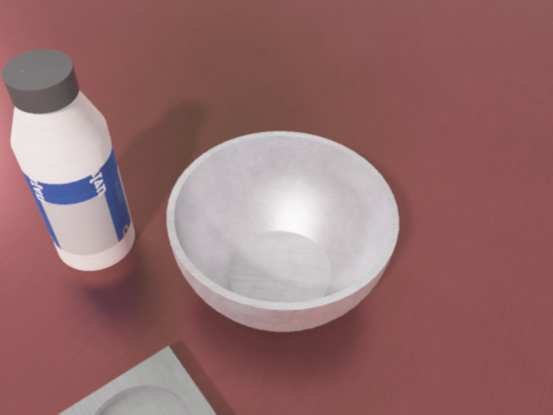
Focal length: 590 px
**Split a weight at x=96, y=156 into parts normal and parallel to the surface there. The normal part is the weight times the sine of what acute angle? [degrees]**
0 degrees.

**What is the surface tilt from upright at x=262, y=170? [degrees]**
19 degrees.

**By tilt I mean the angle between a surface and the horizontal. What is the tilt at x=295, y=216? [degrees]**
46 degrees.

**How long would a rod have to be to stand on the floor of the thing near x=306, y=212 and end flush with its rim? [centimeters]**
5cm.

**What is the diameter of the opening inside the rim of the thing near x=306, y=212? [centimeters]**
11cm.

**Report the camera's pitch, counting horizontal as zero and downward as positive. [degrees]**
49 degrees.

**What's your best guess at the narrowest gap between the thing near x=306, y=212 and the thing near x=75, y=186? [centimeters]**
3cm.

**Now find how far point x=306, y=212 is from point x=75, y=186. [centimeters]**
13cm.

